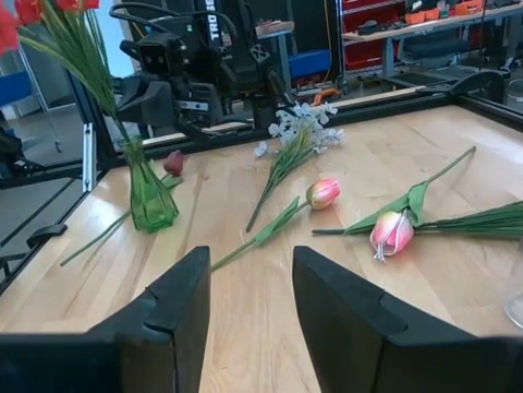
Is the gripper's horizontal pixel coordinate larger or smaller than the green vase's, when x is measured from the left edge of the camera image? larger
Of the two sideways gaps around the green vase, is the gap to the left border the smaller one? yes
